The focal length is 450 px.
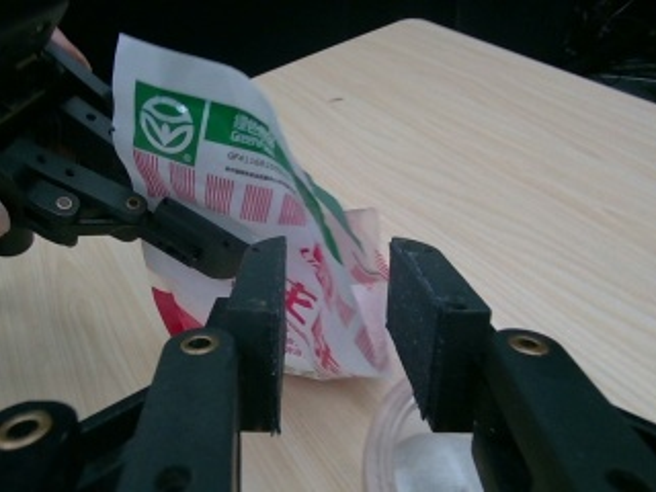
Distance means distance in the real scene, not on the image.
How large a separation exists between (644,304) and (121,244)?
1.215 ft

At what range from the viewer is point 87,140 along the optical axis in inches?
6.60

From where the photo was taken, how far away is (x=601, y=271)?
31.1 cm

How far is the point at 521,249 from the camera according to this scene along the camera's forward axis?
1.072 feet

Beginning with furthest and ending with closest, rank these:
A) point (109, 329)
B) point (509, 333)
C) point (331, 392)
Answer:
point (109, 329)
point (331, 392)
point (509, 333)

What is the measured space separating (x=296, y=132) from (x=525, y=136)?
0.704ft

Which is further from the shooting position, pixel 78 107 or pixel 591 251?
pixel 591 251

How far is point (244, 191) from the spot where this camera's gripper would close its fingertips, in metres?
0.06

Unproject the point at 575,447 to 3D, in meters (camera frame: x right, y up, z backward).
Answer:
(0.028, -0.023, -0.051)

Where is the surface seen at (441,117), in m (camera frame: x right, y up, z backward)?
(0.112, 0.127, -0.447)

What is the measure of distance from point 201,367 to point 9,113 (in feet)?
0.46

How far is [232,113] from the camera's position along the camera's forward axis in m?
0.14

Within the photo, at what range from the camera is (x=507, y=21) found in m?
1.43

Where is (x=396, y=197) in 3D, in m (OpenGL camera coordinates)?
(0.056, 0.040, -0.370)

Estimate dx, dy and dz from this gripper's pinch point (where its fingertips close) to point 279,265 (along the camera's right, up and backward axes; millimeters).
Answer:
(-11, 3, 25)

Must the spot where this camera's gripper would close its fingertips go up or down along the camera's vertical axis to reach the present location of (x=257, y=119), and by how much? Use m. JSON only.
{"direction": "up", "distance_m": 0.047}

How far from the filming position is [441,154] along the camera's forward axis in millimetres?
406

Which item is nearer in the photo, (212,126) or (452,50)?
(212,126)

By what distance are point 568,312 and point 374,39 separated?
0.43 meters

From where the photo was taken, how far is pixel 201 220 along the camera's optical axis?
0.540 ft

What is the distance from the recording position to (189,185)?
15.7 cm

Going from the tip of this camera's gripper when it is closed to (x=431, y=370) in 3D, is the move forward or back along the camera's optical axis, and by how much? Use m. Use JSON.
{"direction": "back", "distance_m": 0.035}

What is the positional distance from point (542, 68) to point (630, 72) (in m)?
1.47

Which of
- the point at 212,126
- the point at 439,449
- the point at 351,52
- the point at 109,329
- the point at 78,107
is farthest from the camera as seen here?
the point at 351,52

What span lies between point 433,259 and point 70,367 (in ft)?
0.89

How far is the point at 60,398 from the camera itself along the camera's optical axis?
26.1 centimetres

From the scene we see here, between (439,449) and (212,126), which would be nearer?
(212,126)
